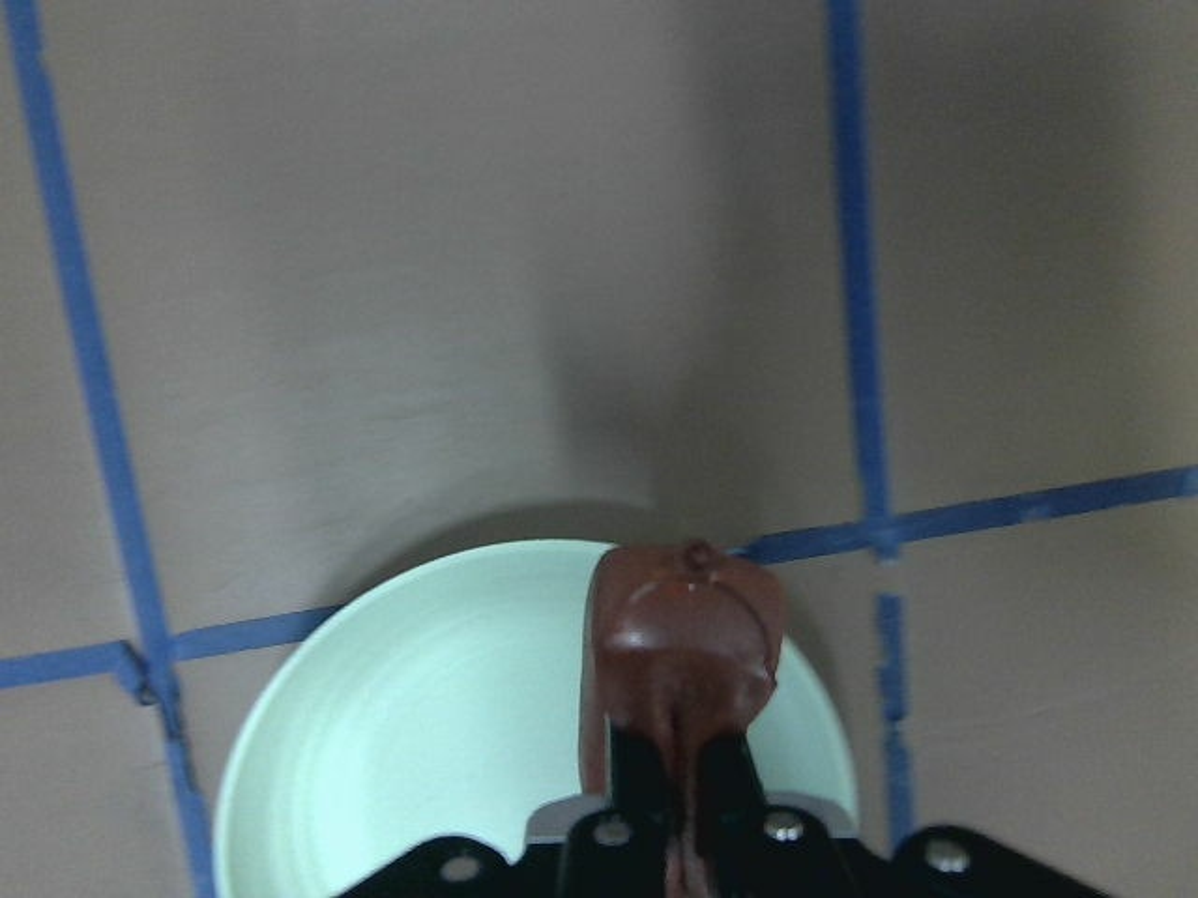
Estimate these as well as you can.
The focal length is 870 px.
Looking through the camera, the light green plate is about 28.3 cm away.
